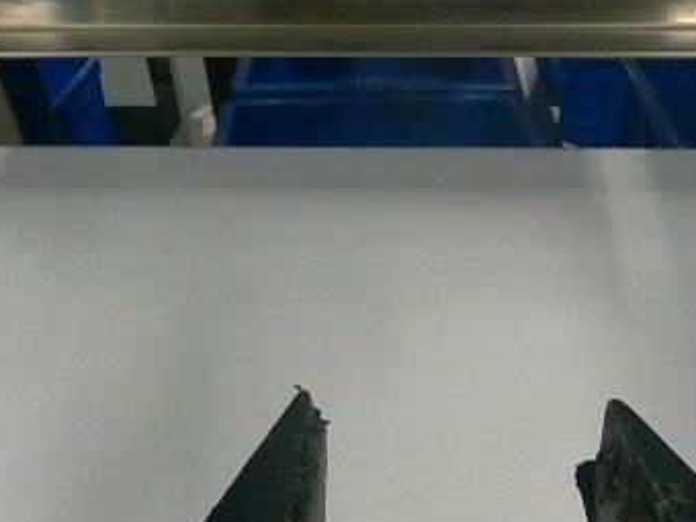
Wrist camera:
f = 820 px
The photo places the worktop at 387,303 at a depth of 36 centimeters.
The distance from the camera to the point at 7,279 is 38 centimeters.
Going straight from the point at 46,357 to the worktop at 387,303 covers 15 centimeters.
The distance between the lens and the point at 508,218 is 40 centimeters.
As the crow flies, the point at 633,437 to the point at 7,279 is 35 centimeters.
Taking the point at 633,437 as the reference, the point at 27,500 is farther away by 21 centimeters.
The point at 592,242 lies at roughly 38 centimeters from the camera.
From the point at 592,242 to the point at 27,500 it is 26 centimeters.
